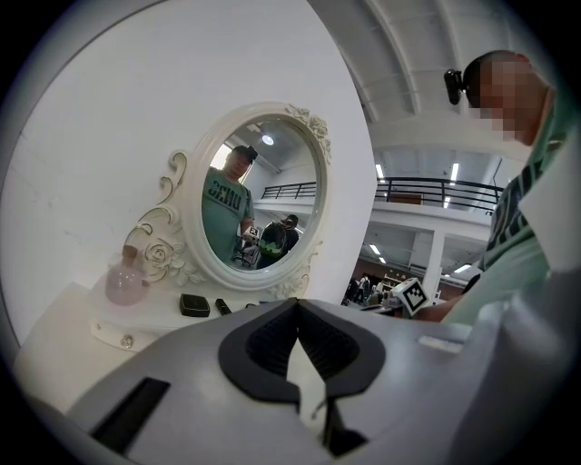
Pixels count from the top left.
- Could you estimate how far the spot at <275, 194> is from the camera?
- 49.3 centimetres
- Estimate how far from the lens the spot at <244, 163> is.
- 38.0 centimetres
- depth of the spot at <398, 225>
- 258.5 centimetres
